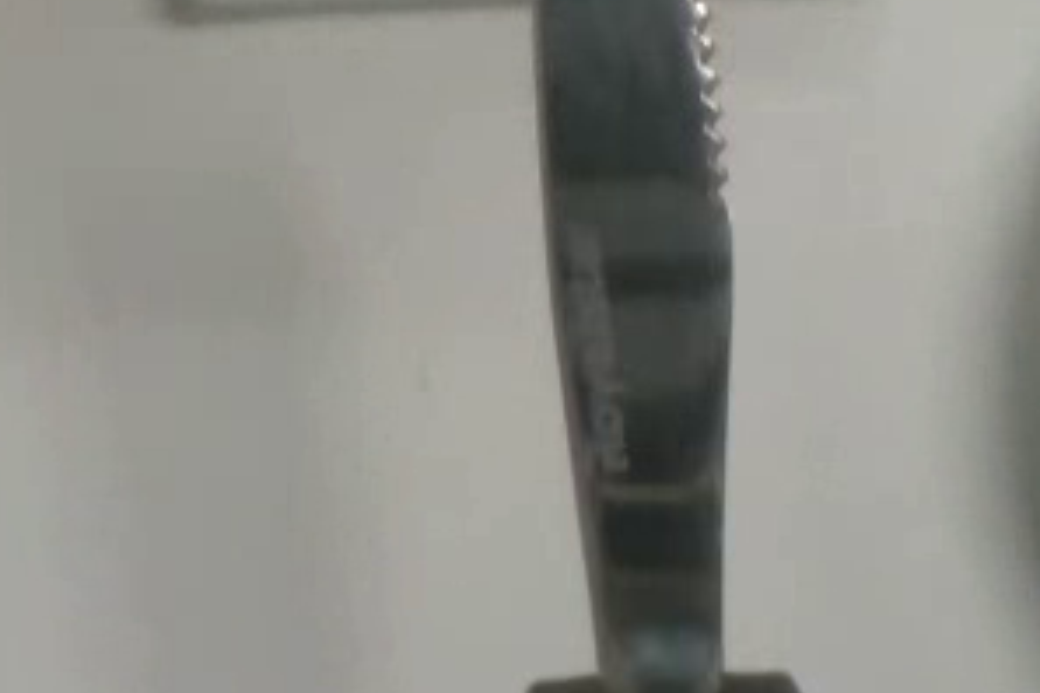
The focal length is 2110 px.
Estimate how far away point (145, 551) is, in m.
0.311
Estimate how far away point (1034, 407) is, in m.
0.301
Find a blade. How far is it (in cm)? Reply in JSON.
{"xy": [632, 148], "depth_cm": 16.0}
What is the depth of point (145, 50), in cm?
31.9
